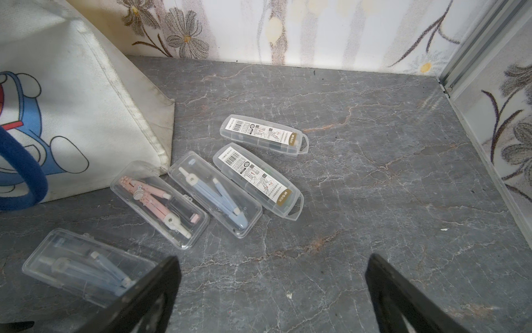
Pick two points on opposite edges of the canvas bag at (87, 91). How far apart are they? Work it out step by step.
True span ≈ 20.1 cm
Edge pixels: (87, 20), (87, 191)
Span in the image = 191 - 20 = 171 px
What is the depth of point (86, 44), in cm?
17.1
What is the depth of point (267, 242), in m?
0.226
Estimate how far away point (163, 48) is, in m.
0.463
